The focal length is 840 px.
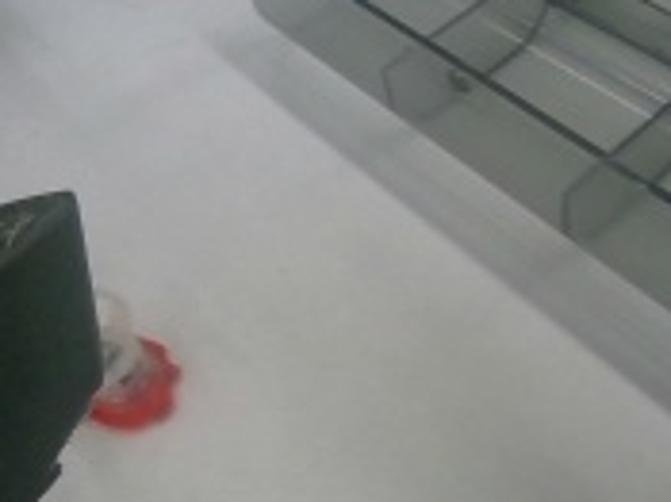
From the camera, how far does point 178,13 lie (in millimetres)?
275

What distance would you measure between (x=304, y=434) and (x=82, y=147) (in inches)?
4.55

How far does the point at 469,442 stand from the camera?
169mm

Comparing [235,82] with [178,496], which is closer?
[178,496]

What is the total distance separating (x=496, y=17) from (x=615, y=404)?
10.6cm

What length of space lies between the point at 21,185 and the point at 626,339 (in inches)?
6.58

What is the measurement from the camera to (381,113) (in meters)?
0.23

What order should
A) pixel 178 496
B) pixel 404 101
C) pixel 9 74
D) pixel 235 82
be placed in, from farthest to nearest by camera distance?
pixel 9 74 → pixel 235 82 → pixel 404 101 → pixel 178 496

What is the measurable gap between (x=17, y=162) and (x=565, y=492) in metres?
0.18

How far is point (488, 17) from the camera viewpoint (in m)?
0.21

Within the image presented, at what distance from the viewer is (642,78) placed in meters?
0.21

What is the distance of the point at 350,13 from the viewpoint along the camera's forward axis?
19.5 centimetres

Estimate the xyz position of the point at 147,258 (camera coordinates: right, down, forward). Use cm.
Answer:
(-4.6, 0.2, 21.7)

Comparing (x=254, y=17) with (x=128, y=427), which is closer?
(x=128, y=427)

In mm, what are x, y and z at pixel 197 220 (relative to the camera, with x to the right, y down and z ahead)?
(-34, -8, 221)

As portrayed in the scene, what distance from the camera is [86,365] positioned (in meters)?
0.08

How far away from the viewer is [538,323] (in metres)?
0.18

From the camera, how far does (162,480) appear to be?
18.0cm

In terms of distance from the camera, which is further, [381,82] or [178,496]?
[381,82]

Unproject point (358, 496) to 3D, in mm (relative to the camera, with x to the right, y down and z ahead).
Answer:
(5, 49, 168)

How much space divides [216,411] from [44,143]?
0.354 ft

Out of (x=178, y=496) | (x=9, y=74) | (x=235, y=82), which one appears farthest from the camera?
(x=9, y=74)

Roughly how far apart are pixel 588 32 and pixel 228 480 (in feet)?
0.49
